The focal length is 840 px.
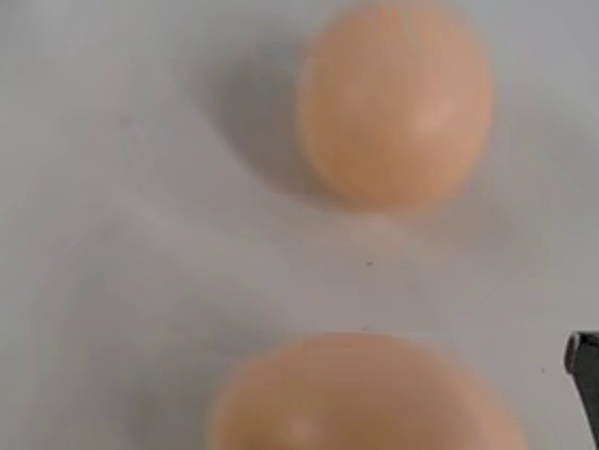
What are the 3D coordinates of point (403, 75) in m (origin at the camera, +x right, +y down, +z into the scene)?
(0.018, -0.026, 0.152)

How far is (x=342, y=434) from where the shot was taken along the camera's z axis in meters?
0.111

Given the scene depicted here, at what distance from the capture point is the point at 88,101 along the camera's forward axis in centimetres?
18.1

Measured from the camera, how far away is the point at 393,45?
6.06 inches

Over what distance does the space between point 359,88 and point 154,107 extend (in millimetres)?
52

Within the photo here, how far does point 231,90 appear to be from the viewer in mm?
187

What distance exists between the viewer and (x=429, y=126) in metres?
0.152

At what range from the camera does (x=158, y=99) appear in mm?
184

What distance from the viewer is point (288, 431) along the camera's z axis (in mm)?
112

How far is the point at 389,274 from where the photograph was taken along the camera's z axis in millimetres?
166

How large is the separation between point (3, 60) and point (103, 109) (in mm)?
27

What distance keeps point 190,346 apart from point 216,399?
12 mm

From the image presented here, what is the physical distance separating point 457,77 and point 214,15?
0.227 ft

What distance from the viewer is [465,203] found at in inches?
6.98

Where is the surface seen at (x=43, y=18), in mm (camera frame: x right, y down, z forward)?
(-59, -47, 193)

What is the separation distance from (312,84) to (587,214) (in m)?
0.065

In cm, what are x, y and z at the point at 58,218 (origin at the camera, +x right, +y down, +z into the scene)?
(-4.7, -0.1, 16.3)
